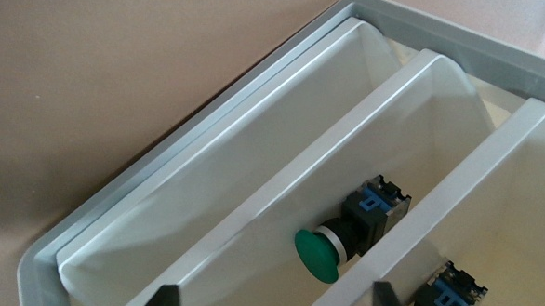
Whether the green-capped button is to the gripper's right.
A) Yes
B) No
Answer: A
What advance is still needed to bring the fingertips level with the green-capped button?
A) 2.0 inches
B) 3.9 inches
Answer: A
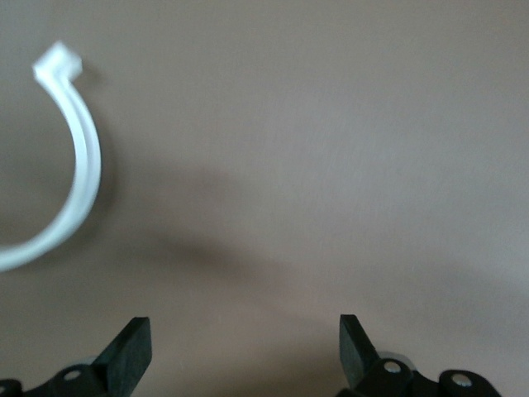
Whether the curved strip is to the gripper's right.
A) Yes
B) No
Answer: B
What advance is still needed to bring the fingertips level with the curved strip?
A) 2.7 inches
B) 1.4 inches
Answer: A
